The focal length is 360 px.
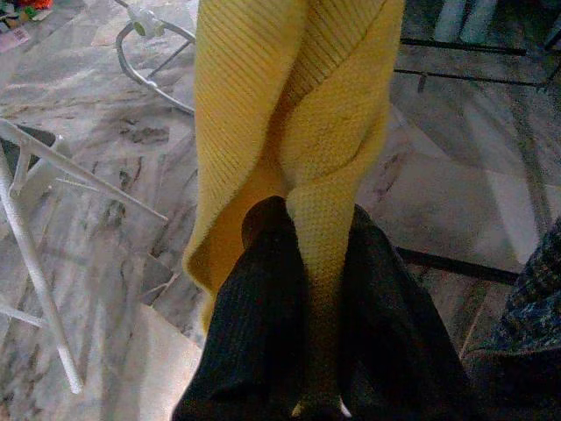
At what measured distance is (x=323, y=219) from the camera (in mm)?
62

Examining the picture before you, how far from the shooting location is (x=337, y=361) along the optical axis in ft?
0.213

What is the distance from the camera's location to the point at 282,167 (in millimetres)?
71

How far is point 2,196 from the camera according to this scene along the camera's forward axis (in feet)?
1.578

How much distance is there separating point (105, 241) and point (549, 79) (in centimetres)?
128.7

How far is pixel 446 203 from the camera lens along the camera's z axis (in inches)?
33.62

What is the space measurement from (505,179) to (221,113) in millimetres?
985

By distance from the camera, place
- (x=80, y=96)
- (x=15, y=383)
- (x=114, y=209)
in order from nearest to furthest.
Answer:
(x=15, y=383), (x=114, y=209), (x=80, y=96)

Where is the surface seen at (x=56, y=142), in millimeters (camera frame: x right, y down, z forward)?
(-376, -108, 592)

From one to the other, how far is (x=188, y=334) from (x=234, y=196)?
763mm

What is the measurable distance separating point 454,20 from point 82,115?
118.5 centimetres

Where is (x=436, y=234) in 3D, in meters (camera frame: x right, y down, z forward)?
(0.365, 0.065, 0.820)

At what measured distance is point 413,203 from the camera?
86.4 cm

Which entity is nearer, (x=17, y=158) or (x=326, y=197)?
(x=326, y=197)

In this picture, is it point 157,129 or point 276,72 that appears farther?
point 157,129

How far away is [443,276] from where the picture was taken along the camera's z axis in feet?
2.524

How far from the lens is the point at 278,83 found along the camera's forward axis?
6.0cm

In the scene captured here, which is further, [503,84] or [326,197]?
[503,84]

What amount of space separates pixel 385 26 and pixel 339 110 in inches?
0.62

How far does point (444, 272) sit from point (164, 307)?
631 mm

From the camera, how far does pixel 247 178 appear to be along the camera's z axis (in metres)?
0.071

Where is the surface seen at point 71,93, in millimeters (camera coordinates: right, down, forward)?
(-711, -387, 1199)

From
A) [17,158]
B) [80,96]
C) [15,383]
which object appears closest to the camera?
[17,158]
